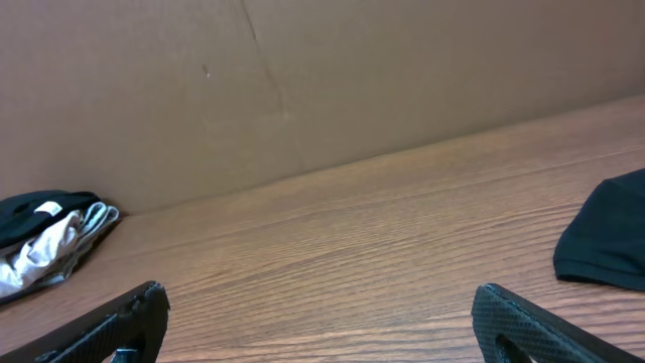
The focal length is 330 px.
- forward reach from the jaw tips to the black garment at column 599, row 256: 16 cm.
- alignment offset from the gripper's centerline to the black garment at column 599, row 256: 25 cm right, 11 cm down.
